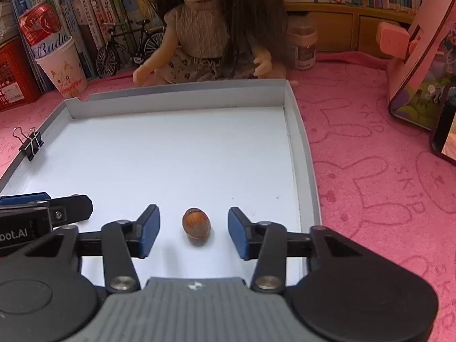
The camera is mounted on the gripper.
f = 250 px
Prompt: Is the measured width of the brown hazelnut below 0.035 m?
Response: yes

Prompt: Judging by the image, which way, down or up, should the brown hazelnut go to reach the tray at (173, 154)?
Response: up

